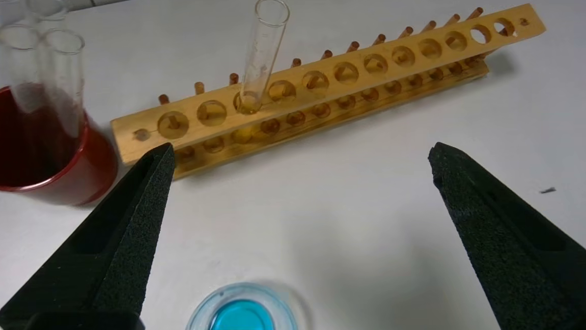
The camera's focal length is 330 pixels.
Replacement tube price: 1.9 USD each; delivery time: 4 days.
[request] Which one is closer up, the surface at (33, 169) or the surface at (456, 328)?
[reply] the surface at (33, 169)
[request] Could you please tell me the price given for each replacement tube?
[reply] 1.9 USD each
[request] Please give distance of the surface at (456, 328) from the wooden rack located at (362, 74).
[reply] approximately 257 mm
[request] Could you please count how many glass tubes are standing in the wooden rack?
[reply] Just one tube
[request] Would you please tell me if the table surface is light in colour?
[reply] Yes, the table surface is light in colour.
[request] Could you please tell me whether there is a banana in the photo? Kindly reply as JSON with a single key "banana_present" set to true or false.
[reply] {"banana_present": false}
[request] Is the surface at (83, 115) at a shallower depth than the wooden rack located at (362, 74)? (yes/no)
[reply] yes
